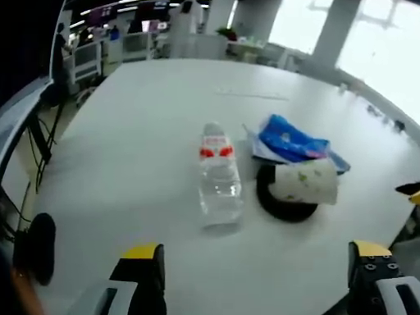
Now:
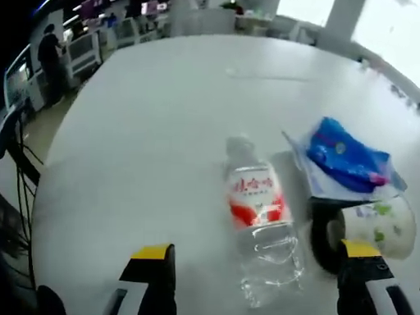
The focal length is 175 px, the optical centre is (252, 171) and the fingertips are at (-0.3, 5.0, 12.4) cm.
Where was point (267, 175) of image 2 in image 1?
[223, 137]
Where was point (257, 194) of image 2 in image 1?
[216, 145]
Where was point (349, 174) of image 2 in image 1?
[289, 150]
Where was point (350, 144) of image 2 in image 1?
[294, 133]
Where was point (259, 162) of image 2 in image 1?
[221, 132]
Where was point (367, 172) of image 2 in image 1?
[305, 150]
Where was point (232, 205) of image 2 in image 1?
[200, 151]
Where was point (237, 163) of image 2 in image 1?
[207, 133]
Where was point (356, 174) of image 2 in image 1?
[295, 151]
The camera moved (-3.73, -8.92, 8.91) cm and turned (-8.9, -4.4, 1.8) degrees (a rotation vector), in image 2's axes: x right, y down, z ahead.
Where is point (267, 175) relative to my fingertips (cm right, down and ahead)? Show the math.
Match in image 1: (223, 137)
Lens distortion: small
Corrected for the turn = (223, 137) rotated by (8.9, 4.4, -1.8) degrees = (234, 109)
Parallax in y = 109 - 175 = -66 px
Pixels from centre = 109 - 171 = -62 px
Depth = (focal length * move down - pixels from centre * move ahead) / parallax = (175 * (-8.92) - (-62) * 8.91) / (-66) = (-1561 - (-552.42)) / (-66) = -1008.58 / (-66) = 15.3 cm
Right of the camera = (x - centre x) * depth / focal length = (267 - 252) * 15.3 / 175 = 1.3 cm
Down from the camera = (y - centre y) * depth / focal length = (175 - 171) * 15.3 / 175 = 0.3 cm
Offset = (right, down, depth) - fingertips = (1.3, 0.3, 15.3) - (-0.3, 5.0, 12.4) = (1.6, -4.7, 2.9) cm
Is that point where the fingertips would close? no
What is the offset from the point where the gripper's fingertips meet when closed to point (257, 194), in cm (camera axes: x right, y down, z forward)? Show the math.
Match in image 1: (216, 145)
Lens distortion: small
Corrected for the turn = (216, 145) rotated by (8.9, 4.4, -1.8) degrees = (228, 118)
Parallax in y = 118 - 194 = -76 px
Pixels from centre = 118 - 171 = -53 px
Depth = (focal length * move down - pixels from centre * move ahead) / parallax = (175 * (-8.92) - (-53) * 8.91) / (-76) = (-1561 - (-472.23)) / (-76) = -1088.77 / (-76) = 14.3 cm
Right of the camera = (x - centre x) * depth / focal length = (257 - 252) * 14.3 / 175 = 0.4 cm
Down from the camera = (y - centre y) * depth / focal length = (194 - 171) * 14.3 / 175 = 1.9 cm
Offset = (right, down, depth) - fingertips = (0.4, 1.9, 14.3) - (-0.3, 5.0, 12.4) = (0.7, -3.1, 1.9) cm
Is that point where the fingertips would close? no
